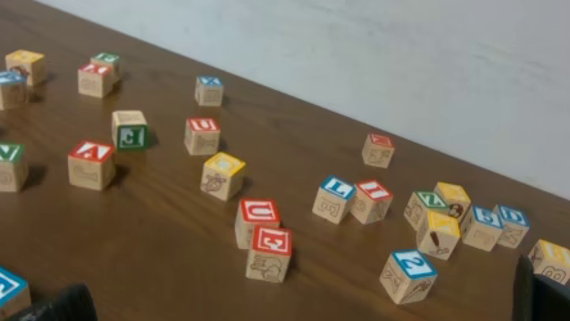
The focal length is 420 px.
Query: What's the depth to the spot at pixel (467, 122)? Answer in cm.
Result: 56.3 cm
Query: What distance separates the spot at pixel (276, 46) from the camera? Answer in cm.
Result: 63.2 cm
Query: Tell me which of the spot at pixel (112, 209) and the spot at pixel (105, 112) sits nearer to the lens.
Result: the spot at pixel (112, 209)
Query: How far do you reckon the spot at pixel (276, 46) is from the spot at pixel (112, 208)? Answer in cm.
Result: 37.2 cm
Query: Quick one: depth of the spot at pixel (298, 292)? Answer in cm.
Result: 32.0 cm
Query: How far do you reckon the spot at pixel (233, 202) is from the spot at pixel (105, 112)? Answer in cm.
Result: 21.0 cm
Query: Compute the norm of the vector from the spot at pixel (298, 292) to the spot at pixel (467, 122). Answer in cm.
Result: 37.5 cm
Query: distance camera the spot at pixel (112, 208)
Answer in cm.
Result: 35.8 cm
